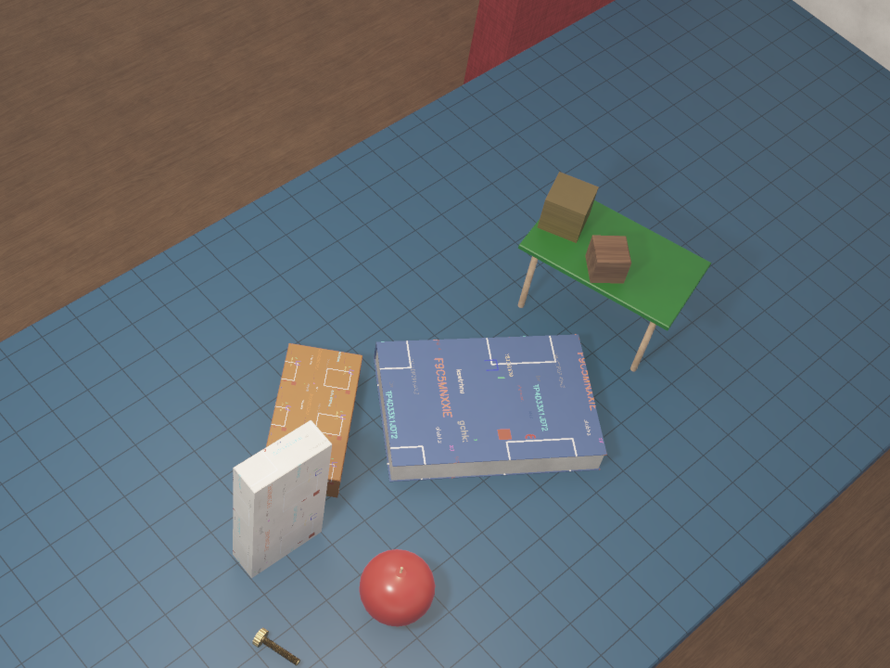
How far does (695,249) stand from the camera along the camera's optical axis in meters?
1.733

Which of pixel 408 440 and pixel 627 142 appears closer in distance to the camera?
pixel 408 440

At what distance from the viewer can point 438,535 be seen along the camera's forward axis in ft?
4.724

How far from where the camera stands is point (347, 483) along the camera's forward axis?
1.462 metres

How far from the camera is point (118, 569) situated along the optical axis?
1369 millimetres

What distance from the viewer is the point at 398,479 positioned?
4.827 ft

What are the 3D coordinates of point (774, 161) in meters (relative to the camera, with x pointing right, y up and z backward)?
(0.459, 0.239, -1.848)

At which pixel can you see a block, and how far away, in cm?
(608, 259), 149.7 cm

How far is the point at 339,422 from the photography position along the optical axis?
4.797ft

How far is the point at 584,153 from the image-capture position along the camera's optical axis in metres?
1.808

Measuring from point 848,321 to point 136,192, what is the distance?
140.0 cm

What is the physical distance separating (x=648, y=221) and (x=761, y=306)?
0.186 meters

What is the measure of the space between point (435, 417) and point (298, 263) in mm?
287

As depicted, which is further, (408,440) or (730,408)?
(730,408)

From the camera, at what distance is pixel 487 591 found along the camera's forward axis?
140.9 centimetres

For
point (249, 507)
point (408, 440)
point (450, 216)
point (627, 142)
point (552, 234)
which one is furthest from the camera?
point (627, 142)

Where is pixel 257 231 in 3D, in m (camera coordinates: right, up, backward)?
(-0.234, 0.128, -1.654)

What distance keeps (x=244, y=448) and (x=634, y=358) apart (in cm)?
47.5
